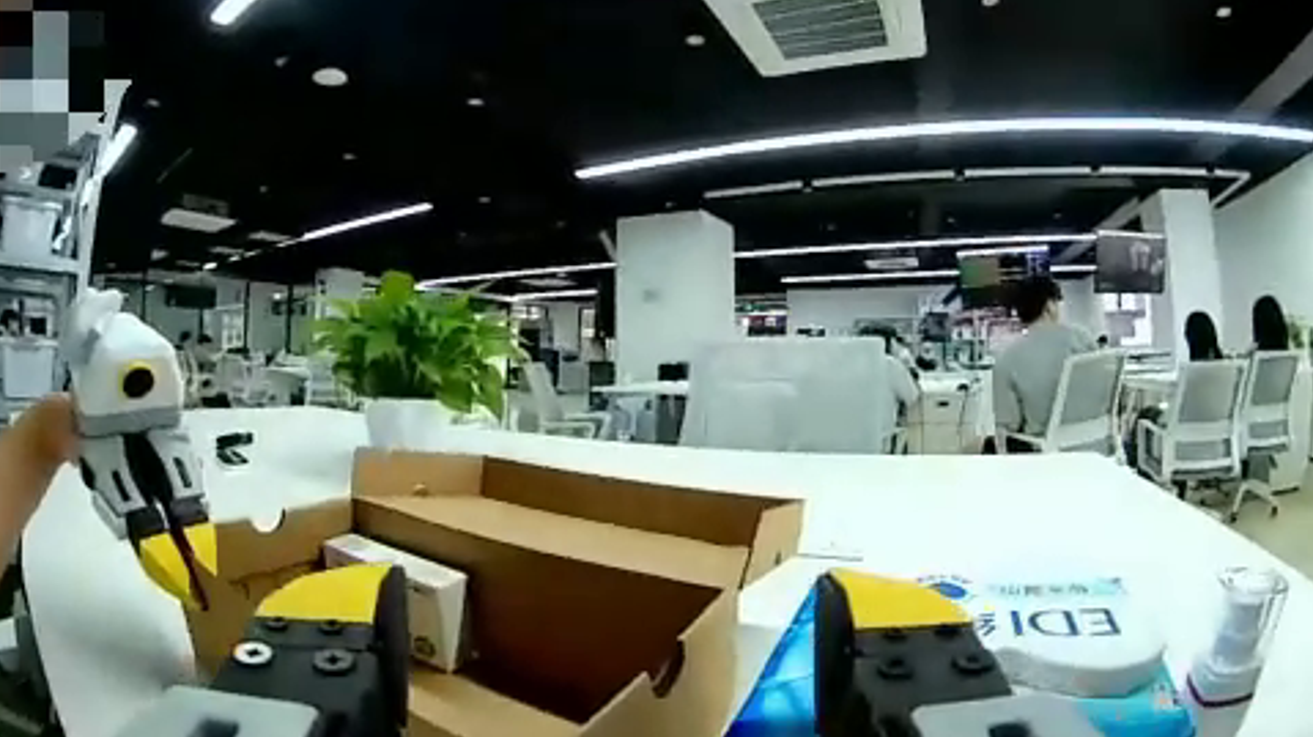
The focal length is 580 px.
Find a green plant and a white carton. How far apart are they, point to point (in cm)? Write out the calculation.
Green plant: at (401, 343), depth: about 87.3 cm
White carton: at (431, 584), depth: about 30.6 cm
Gap in the image plane: about 23.5 cm
Depth gap = 87.3 - 30.6 = 56.7 cm
Total distance = sqrt(gap in the image plane^2 + depth gap^2) = sqrt(23.5^2 + 56.7^2) = 61.4 cm
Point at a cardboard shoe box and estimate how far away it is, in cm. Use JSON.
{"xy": [579, 598], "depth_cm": 28.9}
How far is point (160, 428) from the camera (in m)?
0.290
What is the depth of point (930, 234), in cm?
492.1
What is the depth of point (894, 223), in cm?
506.7
